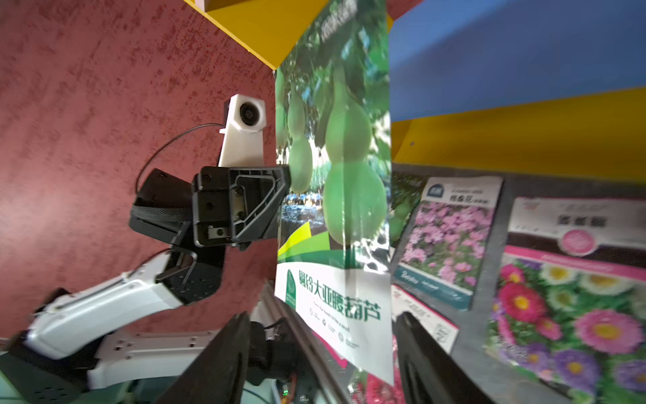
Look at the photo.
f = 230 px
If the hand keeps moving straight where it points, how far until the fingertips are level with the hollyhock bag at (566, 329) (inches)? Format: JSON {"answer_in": 2.9}
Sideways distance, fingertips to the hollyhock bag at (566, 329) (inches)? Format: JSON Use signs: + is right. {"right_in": 8.9}
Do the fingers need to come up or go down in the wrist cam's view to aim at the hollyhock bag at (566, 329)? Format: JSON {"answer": "down"}
